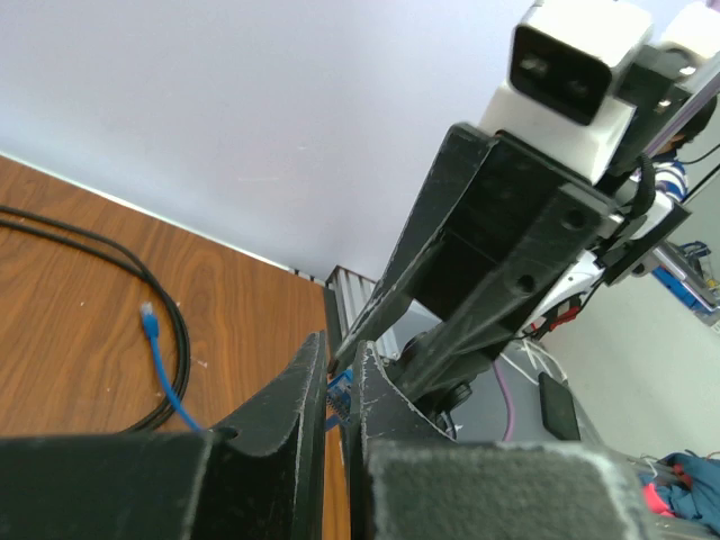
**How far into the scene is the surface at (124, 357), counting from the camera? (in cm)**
around 42.6 cm

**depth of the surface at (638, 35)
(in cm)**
around 15.2 cm

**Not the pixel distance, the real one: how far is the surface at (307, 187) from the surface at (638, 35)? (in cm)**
around 57.5 cm

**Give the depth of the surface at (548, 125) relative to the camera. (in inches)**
around 7.6 in

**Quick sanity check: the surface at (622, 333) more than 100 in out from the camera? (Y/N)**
N

